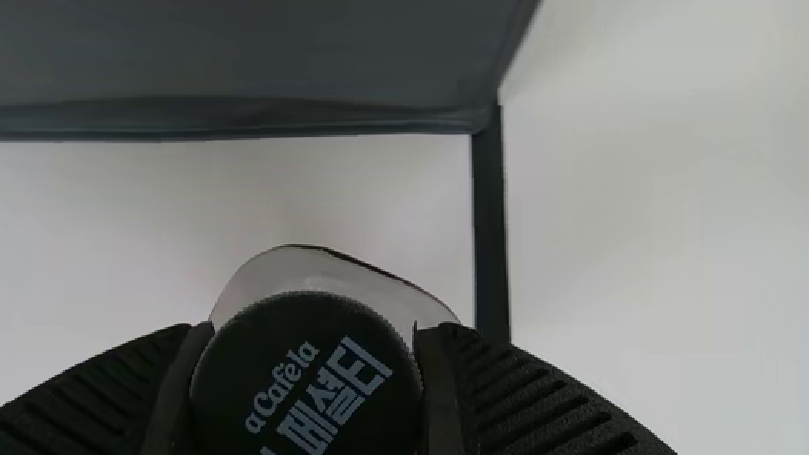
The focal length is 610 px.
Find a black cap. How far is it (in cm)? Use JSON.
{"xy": [305, 386], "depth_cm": 9.3}
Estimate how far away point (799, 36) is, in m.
0.357
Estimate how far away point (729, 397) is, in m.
0.318
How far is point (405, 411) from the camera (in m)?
0.093
